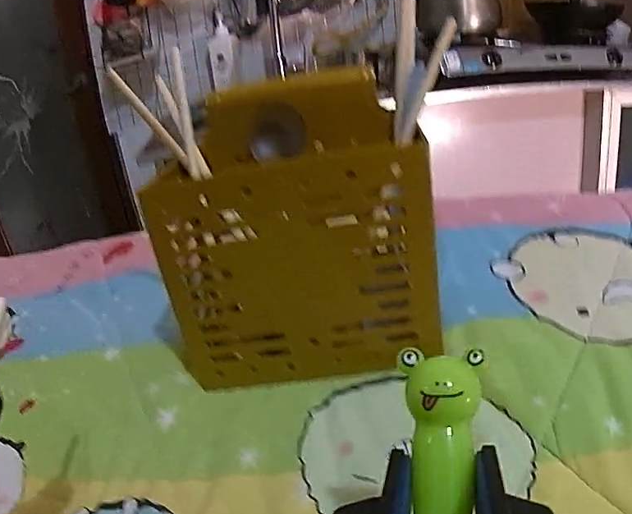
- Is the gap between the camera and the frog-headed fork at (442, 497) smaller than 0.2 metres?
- yes
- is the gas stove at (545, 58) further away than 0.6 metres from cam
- yes
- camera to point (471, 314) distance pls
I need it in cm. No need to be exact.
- 31 centimetres
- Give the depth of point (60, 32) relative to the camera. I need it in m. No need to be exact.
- 1.38 metres
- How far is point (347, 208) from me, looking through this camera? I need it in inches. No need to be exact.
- 10 inches
